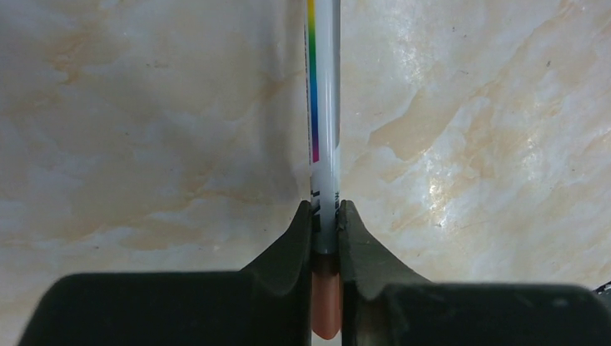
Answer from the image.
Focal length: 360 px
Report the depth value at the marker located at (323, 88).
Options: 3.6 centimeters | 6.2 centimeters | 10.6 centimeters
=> 10.6 centimeters
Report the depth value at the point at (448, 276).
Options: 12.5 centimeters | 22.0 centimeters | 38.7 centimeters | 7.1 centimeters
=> 22.0 centimeters
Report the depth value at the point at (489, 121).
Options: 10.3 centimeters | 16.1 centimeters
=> 16.1 centimeters
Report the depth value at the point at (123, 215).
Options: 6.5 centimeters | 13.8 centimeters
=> 13.8 centimeters
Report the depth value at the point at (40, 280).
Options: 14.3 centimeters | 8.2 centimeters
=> 14.3 centimeters
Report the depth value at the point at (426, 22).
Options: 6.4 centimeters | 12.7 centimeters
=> 12.7 centimeters
